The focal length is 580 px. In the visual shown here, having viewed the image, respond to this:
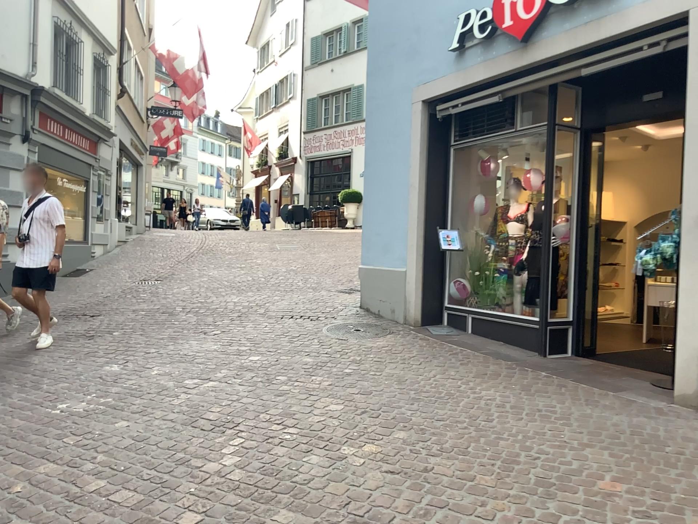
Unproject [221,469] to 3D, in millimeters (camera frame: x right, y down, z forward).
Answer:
(-634, 1071, 3002)

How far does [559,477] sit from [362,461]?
0.97m

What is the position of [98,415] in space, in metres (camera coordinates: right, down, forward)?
(-1.65, 1.03, 3.91)

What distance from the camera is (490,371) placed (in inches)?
191

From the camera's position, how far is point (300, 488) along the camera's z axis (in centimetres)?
276

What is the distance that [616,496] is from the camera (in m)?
2.59

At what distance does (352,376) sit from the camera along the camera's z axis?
4.65m

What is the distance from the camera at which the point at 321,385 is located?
444 centimetres

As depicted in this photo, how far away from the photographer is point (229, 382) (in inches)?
179

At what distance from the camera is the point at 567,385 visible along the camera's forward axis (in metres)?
4.45

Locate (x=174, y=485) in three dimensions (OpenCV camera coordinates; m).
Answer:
(-0.83, 1.10, 2.85)

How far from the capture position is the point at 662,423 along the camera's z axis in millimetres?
3545

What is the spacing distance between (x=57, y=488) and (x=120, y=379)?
1.94 metres

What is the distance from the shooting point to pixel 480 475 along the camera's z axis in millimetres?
2850
